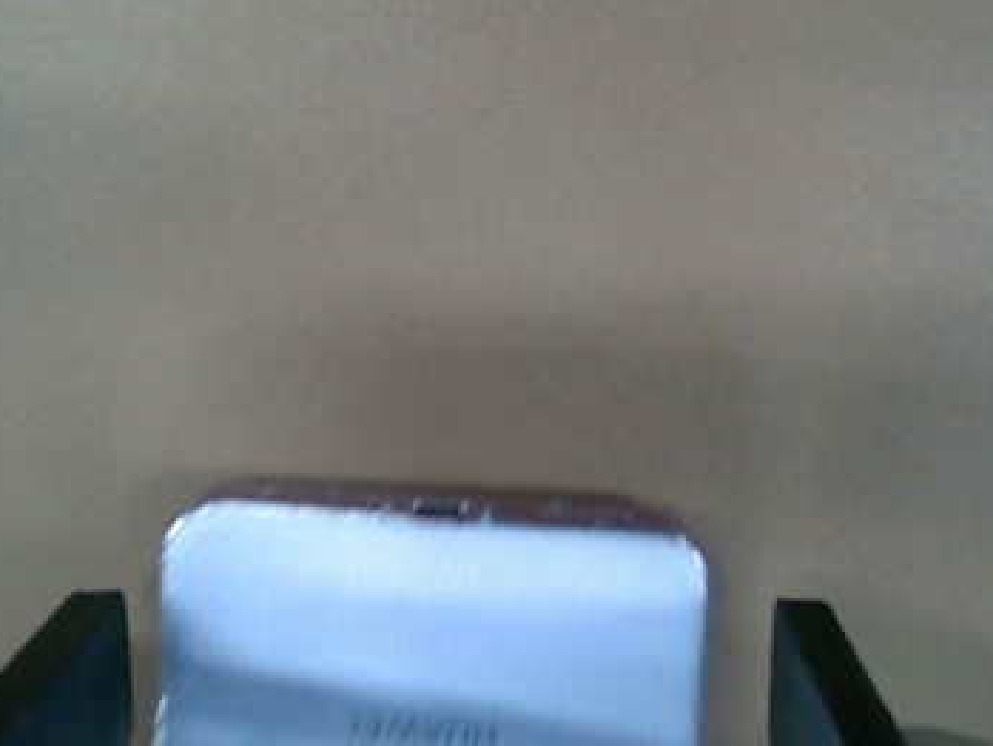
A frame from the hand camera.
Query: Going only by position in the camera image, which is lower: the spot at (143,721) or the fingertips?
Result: the spot at (143,721)
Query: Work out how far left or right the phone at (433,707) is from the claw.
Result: left by 3 mm
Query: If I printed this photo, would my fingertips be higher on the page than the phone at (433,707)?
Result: yes
